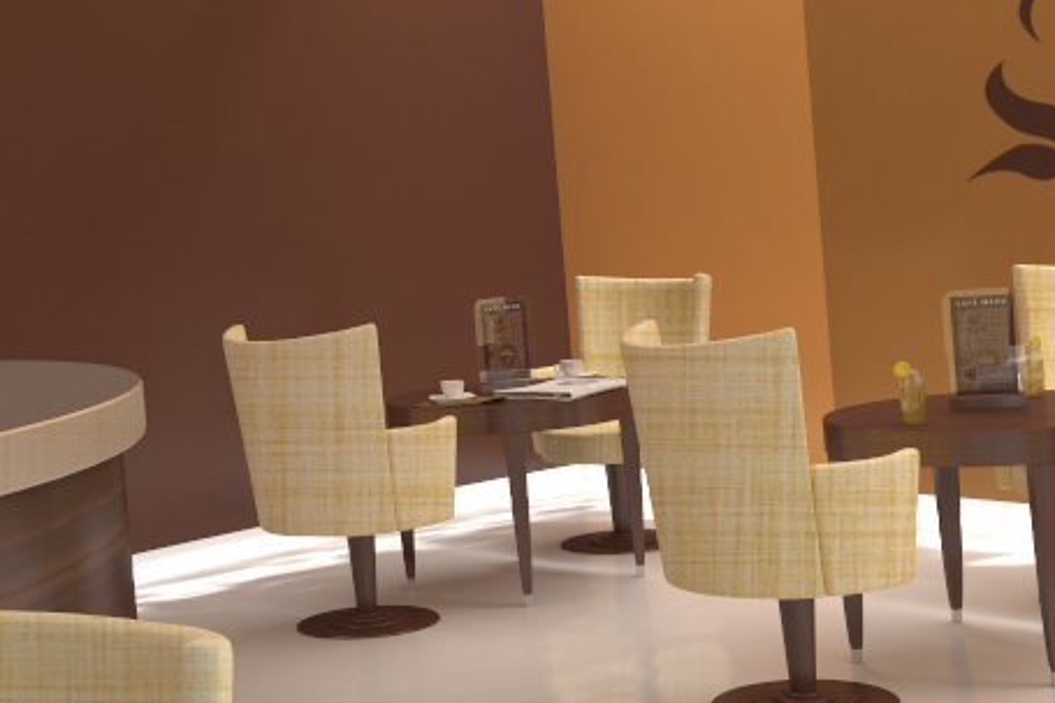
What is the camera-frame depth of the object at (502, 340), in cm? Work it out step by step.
Edges: (498, 296), (506, 387)
True size across the view ≈ 32.3 cm
Apparent size = √((506 - 498)² + (387 - 296)²) = 91 px
Focal length ≈ 2060 px
Depth = focal length × true size / apparent size = 2060 × 32.3 / 91 = 731.2 cm
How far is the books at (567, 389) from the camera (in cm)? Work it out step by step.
Edges: (494, 394), (626, 384)
True size across the view ≈ 45.6 cm
Apparent size = √((626 - 494)² + (394 - 384)²) = 132 px
Depth = focal length × true size / apparent size = 2060 × 45.6 / 132 = 711.6 cm
